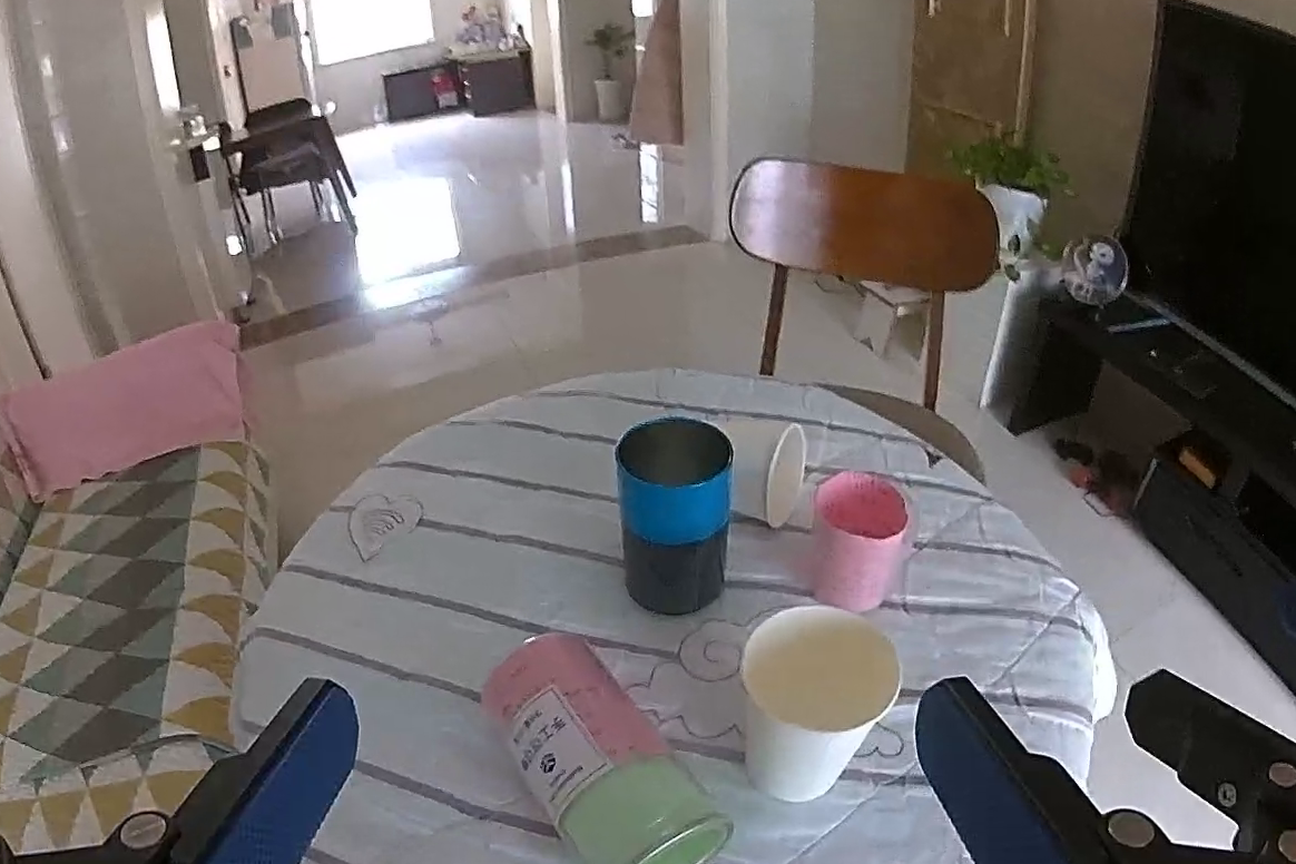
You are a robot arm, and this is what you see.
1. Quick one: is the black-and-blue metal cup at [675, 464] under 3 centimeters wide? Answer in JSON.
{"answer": false}
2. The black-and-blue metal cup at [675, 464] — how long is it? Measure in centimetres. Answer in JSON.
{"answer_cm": 11.8}
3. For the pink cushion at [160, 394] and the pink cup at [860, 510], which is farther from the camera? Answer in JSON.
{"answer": "pink cushion"}
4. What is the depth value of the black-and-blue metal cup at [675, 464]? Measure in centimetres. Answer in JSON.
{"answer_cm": 39.5}
